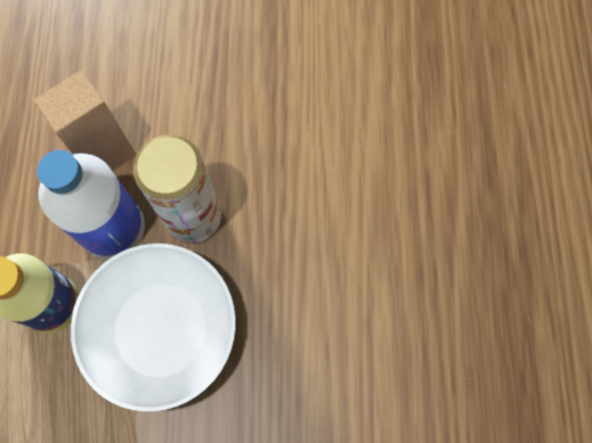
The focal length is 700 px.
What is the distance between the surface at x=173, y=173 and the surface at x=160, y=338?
16.7 centimetres
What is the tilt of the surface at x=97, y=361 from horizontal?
48 degrees
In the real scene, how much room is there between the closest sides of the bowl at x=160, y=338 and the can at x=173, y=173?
1.3 centimetres
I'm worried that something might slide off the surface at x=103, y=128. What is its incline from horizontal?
90 degrees
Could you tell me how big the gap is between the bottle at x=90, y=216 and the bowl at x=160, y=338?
0.9 centimetres
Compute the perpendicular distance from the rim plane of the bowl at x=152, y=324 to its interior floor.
3.2 centimetres
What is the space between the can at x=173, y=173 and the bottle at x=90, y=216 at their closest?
2.0 centimetres
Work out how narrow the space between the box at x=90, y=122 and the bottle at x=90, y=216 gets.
1.8 centimetres
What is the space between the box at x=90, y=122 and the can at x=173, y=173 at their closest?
5.9 centimetres
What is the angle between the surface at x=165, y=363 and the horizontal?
0 degrees
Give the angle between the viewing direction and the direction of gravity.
17 degrees
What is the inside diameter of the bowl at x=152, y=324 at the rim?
13.2 centimetres
